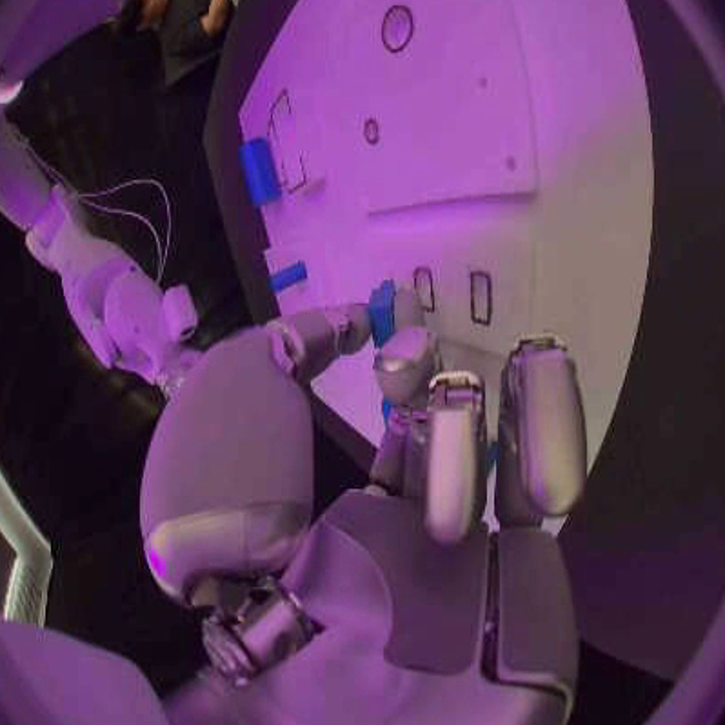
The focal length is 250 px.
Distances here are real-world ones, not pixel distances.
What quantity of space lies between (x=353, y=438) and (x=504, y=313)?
1.022 ft

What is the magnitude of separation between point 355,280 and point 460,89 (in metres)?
0.137

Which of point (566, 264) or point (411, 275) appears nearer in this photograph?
point (566, 264)

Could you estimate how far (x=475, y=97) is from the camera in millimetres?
74

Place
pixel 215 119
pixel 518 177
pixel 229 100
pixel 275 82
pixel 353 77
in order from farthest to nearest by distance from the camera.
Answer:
pixel 215 119 > pixel 229 100 > pixel 275 82 > pixel 353 77 > pixel 518 177

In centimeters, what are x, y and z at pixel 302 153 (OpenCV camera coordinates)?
(-4.7, -13.1, 16.2)

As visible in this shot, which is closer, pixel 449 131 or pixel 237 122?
pixel 449 131

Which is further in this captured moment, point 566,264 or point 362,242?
point 362,242

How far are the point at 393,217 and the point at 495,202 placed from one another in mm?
67

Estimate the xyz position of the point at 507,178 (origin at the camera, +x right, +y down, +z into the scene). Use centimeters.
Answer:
(6.2, -6.2, 8.2)

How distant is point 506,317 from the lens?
0.110 meters

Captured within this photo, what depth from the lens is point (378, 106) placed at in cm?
10.9

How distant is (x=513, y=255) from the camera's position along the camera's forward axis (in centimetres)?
9.7

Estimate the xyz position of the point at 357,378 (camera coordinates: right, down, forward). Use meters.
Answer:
(-0.006, 0.015, 0.281)

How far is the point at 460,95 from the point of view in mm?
78

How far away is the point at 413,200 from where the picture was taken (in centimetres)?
12.3

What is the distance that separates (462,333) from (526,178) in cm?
7.5

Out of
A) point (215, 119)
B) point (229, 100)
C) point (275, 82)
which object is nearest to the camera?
point (275, 82)

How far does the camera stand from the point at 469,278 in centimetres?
11.7

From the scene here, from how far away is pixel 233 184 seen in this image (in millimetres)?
383

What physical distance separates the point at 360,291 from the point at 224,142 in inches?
16.52

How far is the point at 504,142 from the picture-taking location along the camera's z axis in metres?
0.076

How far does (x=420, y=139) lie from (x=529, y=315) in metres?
0.089
